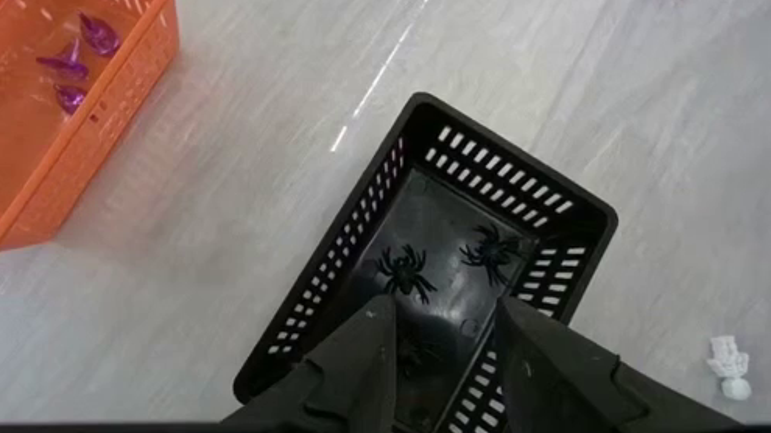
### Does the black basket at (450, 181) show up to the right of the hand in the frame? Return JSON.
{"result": true}

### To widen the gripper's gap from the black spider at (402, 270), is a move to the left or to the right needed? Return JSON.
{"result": "right"}

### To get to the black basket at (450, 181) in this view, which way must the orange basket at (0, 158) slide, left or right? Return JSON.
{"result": "right"}

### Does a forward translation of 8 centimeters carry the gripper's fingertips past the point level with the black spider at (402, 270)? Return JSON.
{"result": false}

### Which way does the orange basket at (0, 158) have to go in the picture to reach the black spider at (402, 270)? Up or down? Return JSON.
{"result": "down"}

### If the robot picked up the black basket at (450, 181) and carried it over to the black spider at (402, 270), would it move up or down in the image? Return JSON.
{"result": "down"}

